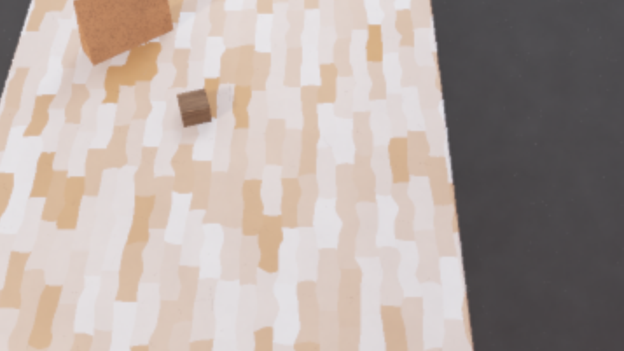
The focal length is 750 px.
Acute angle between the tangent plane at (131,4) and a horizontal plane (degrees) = 90
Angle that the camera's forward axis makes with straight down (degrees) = 37
